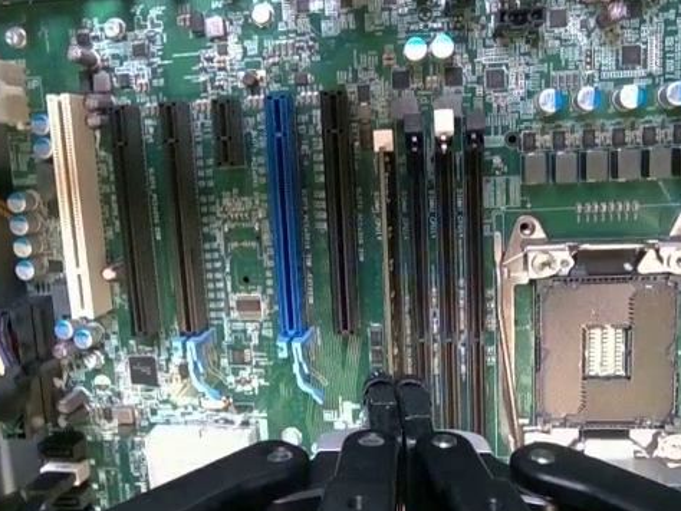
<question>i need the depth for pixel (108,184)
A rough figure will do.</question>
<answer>22 centimetres</answer>
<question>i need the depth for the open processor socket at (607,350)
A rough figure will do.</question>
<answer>21 centimetres</answer>
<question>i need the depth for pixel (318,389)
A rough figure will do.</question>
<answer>21 centimetres</answer>
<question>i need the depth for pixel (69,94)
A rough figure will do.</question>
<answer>22 centimetres</answer>
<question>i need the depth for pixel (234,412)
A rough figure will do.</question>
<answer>23 centimetres</answer>
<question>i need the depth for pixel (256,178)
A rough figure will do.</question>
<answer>22 centimetres</answer>
